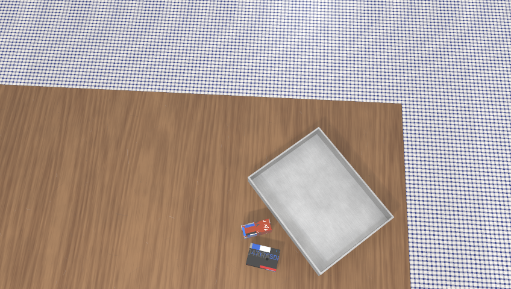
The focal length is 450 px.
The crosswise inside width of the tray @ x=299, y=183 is 0.18 meters.
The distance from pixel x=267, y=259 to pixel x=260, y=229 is 0.06 meters.
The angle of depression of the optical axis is 71 deg.
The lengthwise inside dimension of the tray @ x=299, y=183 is 0.24 meters.
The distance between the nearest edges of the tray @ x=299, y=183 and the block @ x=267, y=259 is 0.03 meters.
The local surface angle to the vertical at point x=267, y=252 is 90 deg.
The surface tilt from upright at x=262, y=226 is 90 deg.
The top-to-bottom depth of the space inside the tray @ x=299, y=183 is 0.03 meters.
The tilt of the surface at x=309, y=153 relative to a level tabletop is 0 deg.
